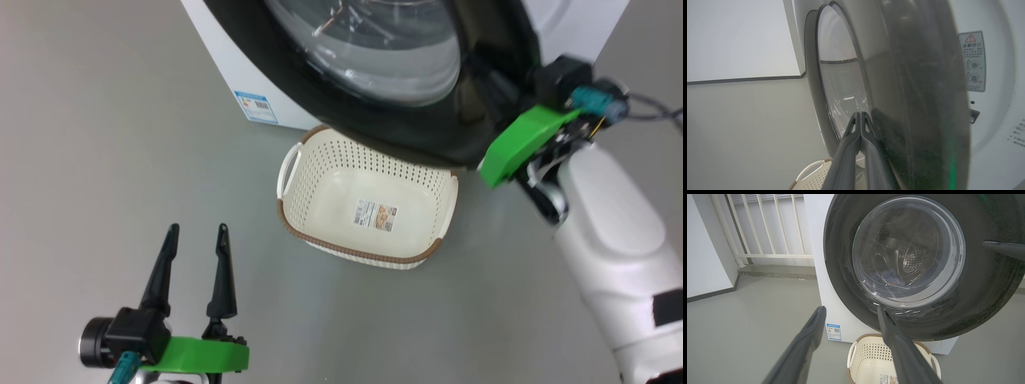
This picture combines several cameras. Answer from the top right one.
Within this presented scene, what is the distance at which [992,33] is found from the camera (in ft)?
0.388

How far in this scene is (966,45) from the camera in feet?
0.472

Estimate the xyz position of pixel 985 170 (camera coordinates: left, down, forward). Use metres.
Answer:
(-0.174, 0.102, 0.162)

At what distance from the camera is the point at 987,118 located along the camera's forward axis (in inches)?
5.81

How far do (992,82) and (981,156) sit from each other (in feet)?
0.327

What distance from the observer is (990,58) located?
0.423ft

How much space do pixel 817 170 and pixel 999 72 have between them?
0.530 m

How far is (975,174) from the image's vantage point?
0.571ft

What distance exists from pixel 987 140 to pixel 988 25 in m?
0.133

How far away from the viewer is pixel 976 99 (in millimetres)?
155

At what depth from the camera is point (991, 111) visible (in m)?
0.142

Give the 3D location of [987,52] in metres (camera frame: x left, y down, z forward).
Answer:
(-0.139, -0.044, 0.130)

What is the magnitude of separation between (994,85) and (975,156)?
0.332 feet

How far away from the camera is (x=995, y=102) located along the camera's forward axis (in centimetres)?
13.6

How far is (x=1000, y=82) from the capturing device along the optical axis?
12.6 cm

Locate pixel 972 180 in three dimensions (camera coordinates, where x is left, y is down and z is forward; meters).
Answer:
(-0.172, 0.127, 0.180)
